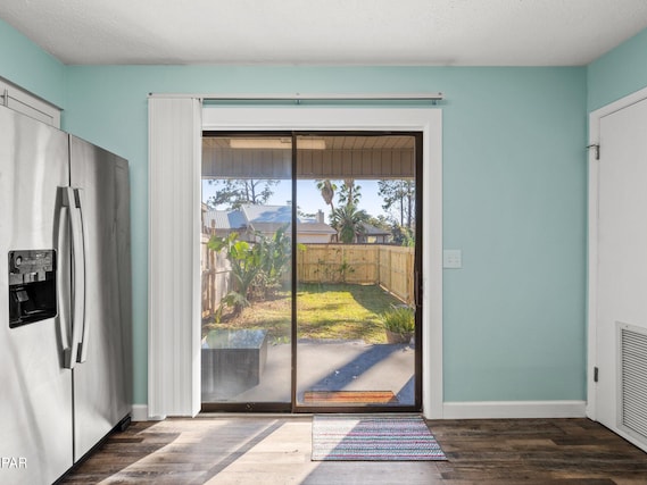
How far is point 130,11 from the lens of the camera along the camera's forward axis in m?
2.25

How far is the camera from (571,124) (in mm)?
3003

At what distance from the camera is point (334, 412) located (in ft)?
9.81

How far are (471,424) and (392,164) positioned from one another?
190 centimetres

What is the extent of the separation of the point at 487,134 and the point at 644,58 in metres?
0.93

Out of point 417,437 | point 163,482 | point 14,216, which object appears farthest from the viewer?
point 417,437

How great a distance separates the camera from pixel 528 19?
2392 millimetres

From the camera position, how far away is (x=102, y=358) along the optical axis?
239cm

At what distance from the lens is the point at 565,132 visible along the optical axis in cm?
300

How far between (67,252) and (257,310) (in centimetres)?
134

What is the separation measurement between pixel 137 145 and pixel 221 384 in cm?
181

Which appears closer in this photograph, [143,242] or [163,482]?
[163,482]

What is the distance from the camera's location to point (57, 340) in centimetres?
197

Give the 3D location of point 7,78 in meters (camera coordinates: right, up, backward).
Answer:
(-1.82, 0.94, -2.32)

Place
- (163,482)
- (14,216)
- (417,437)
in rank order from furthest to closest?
(417,437) → (163,482) → (14,216)

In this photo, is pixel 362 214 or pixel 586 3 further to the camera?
pixel 362 214

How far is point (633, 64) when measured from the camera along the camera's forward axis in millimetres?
2604

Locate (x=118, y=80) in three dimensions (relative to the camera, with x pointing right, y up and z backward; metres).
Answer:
(-1.45, 1.15, -2.87)

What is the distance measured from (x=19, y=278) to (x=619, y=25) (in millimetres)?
3442

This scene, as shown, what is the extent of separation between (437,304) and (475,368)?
21.1 inches

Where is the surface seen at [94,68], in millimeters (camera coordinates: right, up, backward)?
(-1617, 1229, -2867)

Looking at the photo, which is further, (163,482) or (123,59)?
(123,59)

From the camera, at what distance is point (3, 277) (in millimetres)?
1661
